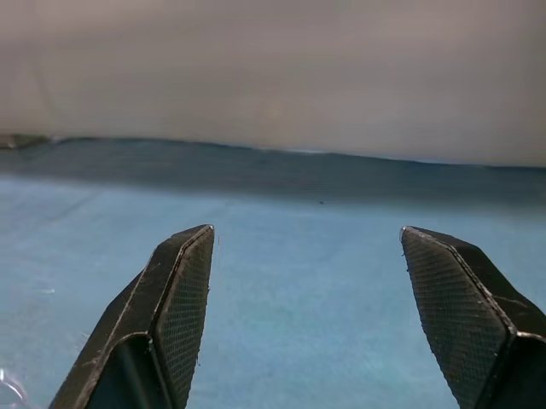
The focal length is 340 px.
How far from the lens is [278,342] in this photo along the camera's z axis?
218mm

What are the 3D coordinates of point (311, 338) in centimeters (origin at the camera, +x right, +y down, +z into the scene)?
(2.8, 8.6, 21.8)

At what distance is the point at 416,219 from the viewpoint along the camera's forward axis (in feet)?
1.053

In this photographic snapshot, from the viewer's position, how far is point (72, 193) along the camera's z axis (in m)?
0.484

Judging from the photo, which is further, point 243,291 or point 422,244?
point 243,291

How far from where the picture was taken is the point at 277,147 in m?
0.492

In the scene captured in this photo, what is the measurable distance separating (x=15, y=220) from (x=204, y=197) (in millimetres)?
252

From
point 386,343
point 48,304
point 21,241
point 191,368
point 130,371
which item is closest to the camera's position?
point 130,371

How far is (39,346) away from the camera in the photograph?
0.786 ft

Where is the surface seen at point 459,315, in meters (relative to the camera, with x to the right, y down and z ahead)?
(0.042, 0.024, 0.074)

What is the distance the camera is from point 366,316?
0.752 feet

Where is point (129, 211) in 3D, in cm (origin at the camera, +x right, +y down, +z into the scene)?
(-16.9, 0.8, 41.0)

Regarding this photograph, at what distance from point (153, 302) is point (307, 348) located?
6.73 inches

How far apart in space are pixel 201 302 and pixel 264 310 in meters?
0.165

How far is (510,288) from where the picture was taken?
67 mm

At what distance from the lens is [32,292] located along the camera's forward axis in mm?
296

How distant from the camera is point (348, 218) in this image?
1.107 ft

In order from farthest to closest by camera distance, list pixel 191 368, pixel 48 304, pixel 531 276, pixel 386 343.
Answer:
pixel 48 304 → pixel 531 276 → pixel 386 343 → pixel 191 368

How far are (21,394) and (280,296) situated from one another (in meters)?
0.175

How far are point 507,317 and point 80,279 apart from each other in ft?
1.069

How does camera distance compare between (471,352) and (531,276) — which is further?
(531,276)

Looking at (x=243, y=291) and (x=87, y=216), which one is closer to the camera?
(x=243, y=291)

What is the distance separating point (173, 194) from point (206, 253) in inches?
14.06
